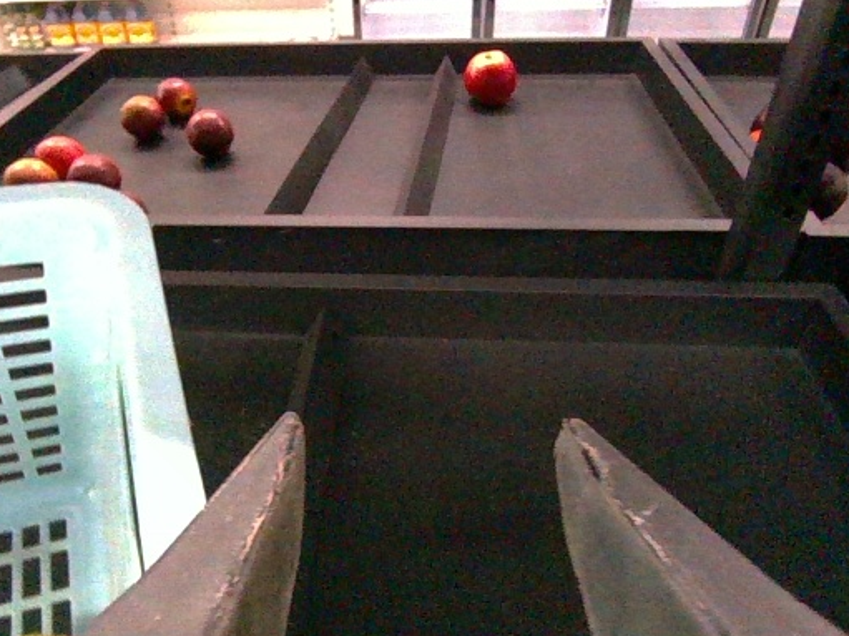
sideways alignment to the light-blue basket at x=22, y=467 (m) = left: 0.208
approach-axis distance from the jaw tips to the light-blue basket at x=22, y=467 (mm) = 194
